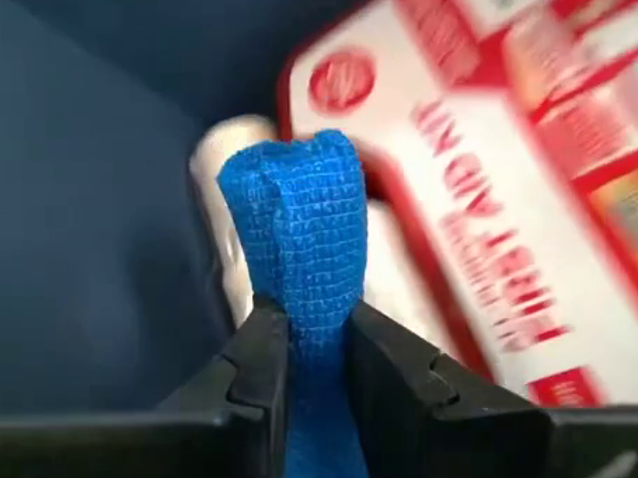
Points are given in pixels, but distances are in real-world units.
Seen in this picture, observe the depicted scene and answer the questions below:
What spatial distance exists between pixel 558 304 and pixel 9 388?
0.560 feet

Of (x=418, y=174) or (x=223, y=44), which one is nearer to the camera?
(x=418, y=174)

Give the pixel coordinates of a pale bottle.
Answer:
(236,139)

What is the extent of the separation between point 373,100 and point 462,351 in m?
0.107

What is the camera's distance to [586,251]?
159 millimetres

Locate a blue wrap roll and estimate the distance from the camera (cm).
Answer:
(297, 234), 9.5 cm

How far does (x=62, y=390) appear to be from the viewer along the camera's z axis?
0.429 feet

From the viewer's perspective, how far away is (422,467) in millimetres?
62

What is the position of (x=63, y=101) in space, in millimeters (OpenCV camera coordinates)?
(-96, -52, 163)

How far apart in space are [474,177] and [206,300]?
0.389 ft

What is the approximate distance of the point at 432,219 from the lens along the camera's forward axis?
0.179 m

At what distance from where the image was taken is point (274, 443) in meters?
0.070

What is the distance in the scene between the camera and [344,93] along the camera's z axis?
20.3 centimetres

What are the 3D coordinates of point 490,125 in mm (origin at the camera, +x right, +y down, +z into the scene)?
(64, -43, 179)

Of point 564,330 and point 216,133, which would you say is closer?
point 564,330

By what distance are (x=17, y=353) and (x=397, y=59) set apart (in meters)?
0.179

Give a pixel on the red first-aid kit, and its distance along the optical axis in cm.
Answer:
(522, 192), 17.0 cm

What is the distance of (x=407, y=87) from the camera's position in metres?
0.194

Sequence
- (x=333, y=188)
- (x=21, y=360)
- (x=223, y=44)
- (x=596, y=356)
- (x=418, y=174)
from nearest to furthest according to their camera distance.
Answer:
(x=333, y=188), (x=21, y=360), (x=596, y=356), (x=418, y=174), (x=223, y=44)

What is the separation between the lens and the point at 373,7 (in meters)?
0.207
